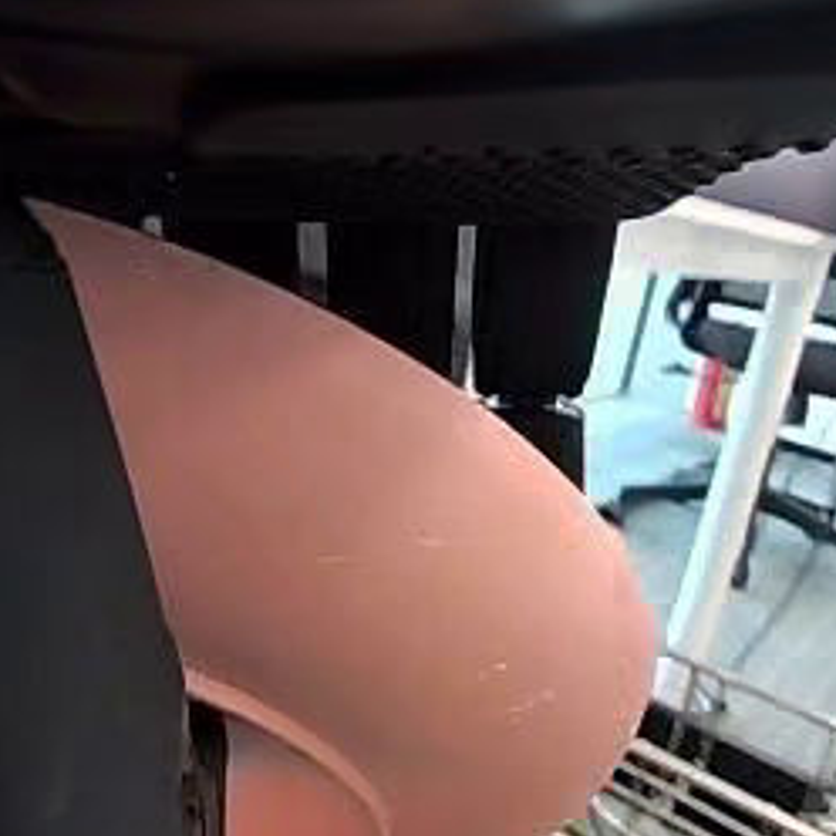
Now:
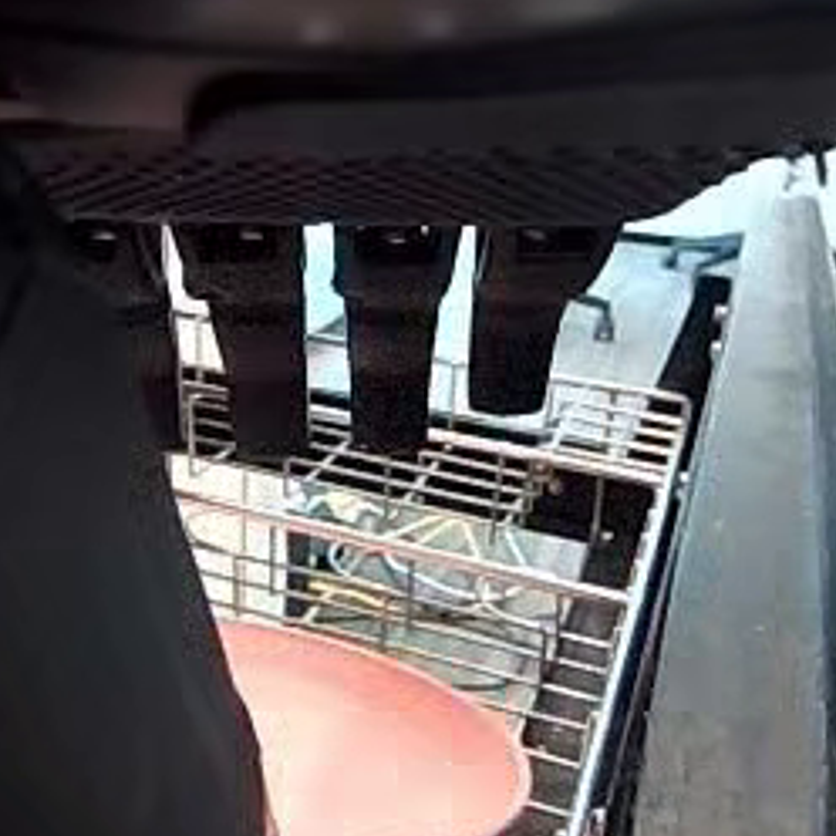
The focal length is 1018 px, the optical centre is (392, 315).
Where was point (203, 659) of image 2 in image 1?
on the gripper
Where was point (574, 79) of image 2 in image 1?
on the gripper
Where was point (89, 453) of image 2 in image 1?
on the gripper
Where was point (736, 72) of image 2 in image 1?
on the gripper
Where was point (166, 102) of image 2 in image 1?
on the gripper
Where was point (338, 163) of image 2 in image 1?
on the gripper
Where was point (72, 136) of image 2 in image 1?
on the gripper
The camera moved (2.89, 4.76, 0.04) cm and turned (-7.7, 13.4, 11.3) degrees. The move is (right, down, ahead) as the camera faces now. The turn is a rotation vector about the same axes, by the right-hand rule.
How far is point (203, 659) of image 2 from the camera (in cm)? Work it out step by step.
Same point in image 1: it moves with the camera, so can't triangulate
Depth by eye ≈ 7.7 cm
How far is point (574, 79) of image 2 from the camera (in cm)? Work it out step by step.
Same point in image 1: it moves with the camera, so can't triangulate
Depth by eye ≈ 6.4 cm
